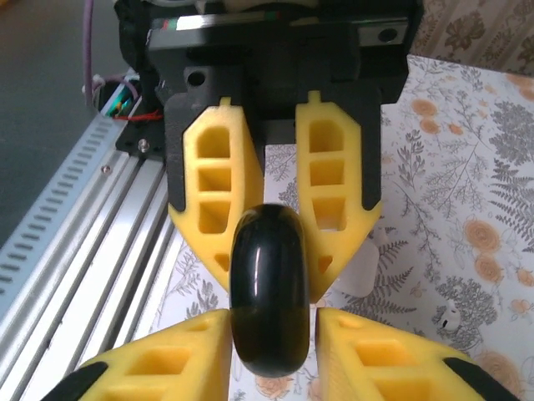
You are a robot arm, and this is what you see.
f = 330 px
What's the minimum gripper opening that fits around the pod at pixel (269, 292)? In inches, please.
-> 0.8 inches.
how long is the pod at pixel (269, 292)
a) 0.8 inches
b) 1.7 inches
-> b
